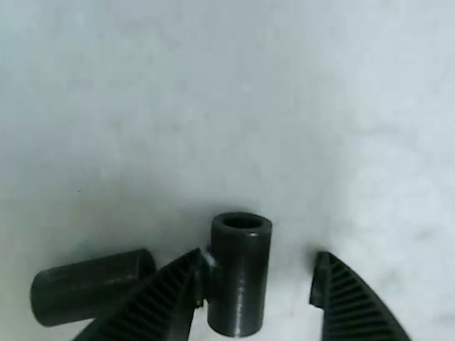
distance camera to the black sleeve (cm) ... 11.9
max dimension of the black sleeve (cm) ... 4.2
